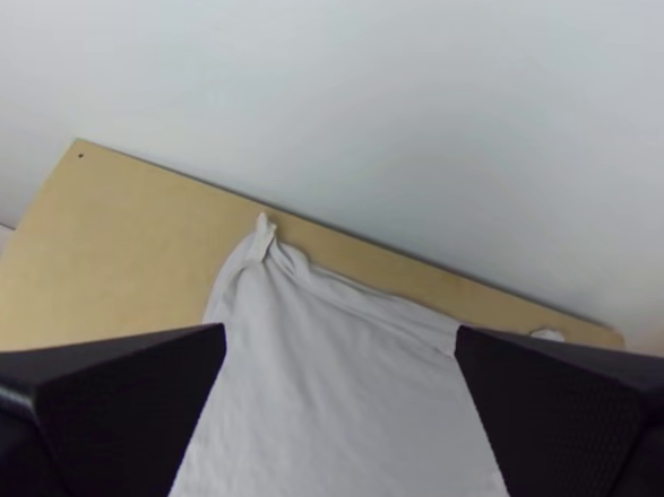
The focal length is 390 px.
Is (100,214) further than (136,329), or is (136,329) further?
(100,214)

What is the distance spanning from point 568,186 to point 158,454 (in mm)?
568

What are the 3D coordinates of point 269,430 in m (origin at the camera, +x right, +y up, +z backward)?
(-0.064, -0.188, -0.367)

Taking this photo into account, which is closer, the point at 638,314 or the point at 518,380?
the point at 518,380

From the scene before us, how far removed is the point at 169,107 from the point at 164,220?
13.5 cm

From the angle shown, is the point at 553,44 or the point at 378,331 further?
the point at 378,331

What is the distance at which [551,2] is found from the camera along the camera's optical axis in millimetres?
278

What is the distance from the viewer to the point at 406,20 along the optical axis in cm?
31.8

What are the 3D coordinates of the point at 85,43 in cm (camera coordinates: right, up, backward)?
(-27.9, 22.7, -32.9)

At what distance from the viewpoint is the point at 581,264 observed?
2.079 ft

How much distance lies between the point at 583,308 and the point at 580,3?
732 mm

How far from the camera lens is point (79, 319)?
335 millimetres

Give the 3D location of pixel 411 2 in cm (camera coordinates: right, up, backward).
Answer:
(7.2, 22.6, -30.3)

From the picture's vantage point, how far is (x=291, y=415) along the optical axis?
38.6 centimetres

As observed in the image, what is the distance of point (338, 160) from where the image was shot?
47.0cm

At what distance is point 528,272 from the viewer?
65.7cm

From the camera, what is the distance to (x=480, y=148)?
0.44 metres

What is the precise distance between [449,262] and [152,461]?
617 millimetres

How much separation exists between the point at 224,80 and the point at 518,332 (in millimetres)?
593

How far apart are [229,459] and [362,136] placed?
0.38 m

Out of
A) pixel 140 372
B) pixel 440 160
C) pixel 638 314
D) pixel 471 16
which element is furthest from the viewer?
pixel 638 314

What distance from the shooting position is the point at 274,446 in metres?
0.36

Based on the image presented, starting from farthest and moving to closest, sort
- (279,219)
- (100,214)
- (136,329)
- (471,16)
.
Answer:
(279,219), (100,214), (136,329), (471,16)
